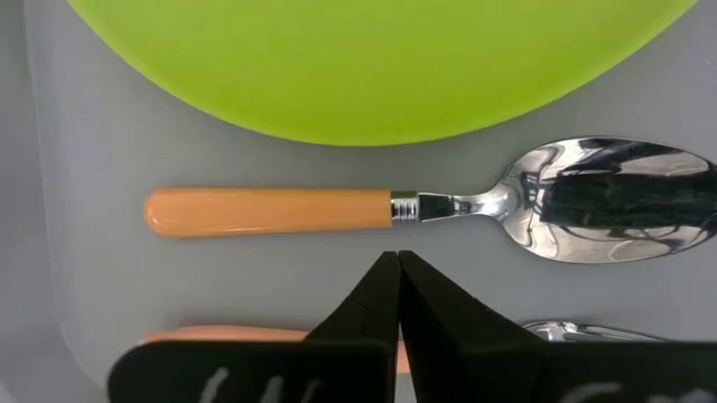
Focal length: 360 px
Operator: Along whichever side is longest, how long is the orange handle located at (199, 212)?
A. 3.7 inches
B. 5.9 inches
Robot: A
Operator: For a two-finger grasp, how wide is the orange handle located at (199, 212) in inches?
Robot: 0.6 inches
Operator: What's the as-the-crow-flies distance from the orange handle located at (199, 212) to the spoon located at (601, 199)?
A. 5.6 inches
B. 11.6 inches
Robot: A
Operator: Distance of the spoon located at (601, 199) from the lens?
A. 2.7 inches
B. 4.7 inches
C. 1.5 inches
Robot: B
